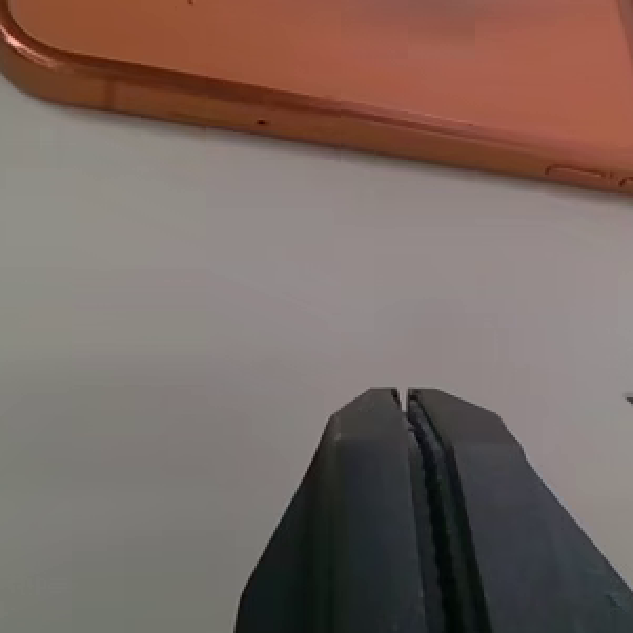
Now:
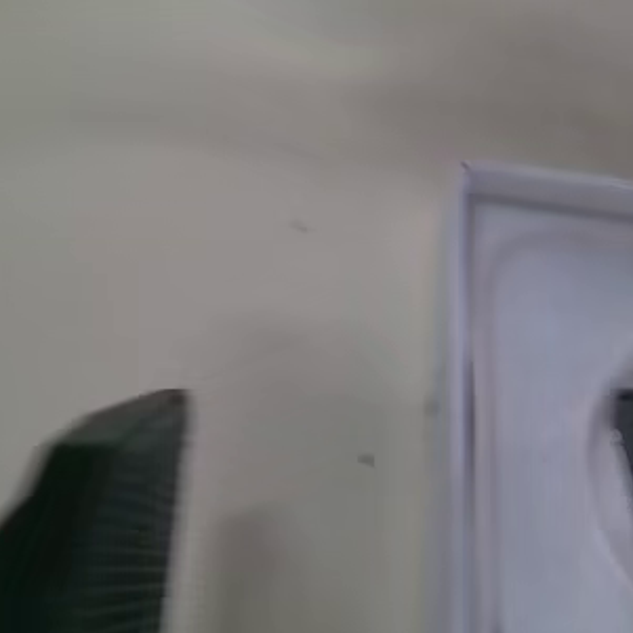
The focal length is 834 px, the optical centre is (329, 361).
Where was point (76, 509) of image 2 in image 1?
on the gripper
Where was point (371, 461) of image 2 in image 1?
out of view
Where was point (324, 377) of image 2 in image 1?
out of view
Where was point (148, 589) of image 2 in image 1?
on the gripper
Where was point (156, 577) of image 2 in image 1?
on the gripper
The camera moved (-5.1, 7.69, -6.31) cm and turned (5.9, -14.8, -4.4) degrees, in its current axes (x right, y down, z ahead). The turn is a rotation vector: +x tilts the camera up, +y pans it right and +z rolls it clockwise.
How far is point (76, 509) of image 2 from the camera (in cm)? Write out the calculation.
In image 1: it moves with the camera, so can't triangulate
Depth by eye ≈ 7.1 cm
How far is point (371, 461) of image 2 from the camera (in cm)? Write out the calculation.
In image 1: out of view, so can't triangulate
Depth by eye ≈ 12.7 cm
